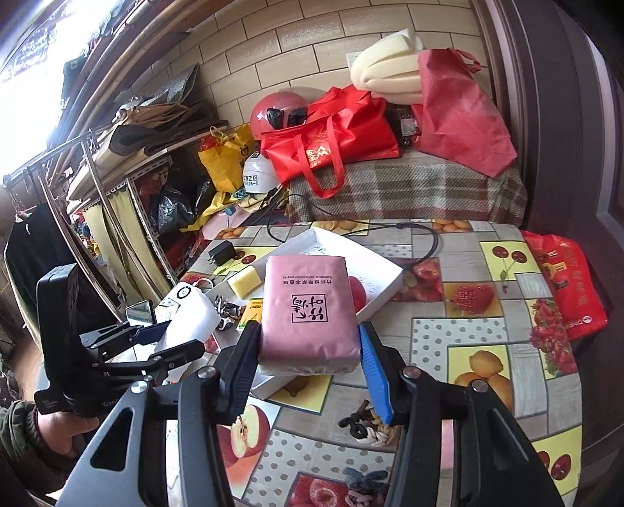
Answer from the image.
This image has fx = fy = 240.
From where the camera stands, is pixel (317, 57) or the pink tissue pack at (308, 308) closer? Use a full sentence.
Weighing pixel (317, 57) against the pink tissue pack at (308, 308) for camera distance, the nearer is the pink tissue pack at (308, 308).
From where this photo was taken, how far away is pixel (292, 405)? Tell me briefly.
Pixel (292, 405) sits 28 cm from the camera.
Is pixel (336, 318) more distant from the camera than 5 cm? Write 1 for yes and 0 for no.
1
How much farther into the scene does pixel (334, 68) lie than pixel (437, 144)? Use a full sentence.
Compared with pixel (437, 144), pixel (334, 68) is farther from the lens by 20 cm.
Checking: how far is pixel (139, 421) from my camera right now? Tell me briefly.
The distance from the camera to pixel (139, 421) is 5 cm.
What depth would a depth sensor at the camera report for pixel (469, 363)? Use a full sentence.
Relative to the camera, pixel (469, 363) sits at a depth of 26 cm.
